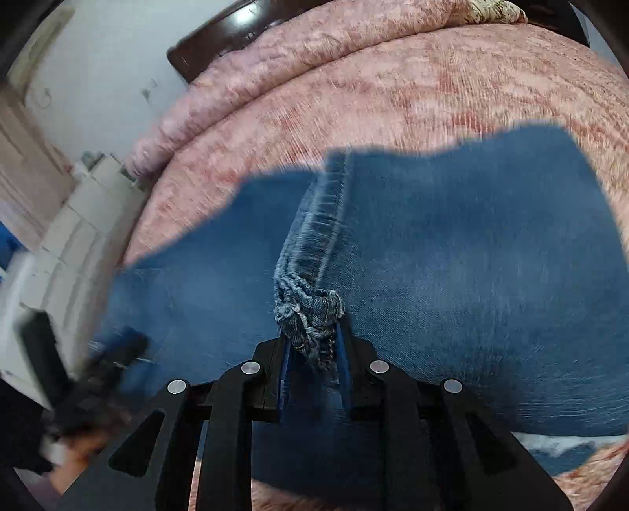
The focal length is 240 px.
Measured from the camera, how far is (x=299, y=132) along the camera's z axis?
0.268 m

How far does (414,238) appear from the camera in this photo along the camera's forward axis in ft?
0.388

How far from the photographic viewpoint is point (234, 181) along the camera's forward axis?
0.277m

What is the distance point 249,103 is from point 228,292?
0.625m

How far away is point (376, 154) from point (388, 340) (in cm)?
13.3

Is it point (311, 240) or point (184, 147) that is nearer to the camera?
point (311, 240)

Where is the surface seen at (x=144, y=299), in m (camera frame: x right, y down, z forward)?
(-0.197, 0.043, 0.232)

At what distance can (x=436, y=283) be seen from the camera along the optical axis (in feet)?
0.334

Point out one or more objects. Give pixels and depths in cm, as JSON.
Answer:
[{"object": "bunched hem", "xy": [309, 314], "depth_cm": 10.7}]

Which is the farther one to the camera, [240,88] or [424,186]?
[240,88]

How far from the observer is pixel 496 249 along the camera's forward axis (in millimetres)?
97

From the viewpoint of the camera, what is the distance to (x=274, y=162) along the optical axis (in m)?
0.249

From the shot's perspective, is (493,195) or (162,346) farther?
(162,346)

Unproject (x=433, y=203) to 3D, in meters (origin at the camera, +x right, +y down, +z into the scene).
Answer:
(0.069, -0.035, 0.125)

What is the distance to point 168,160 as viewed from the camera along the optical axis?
684 mm

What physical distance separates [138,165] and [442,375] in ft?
3.375

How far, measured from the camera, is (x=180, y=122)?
1.954ft

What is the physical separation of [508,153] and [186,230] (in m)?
0.339
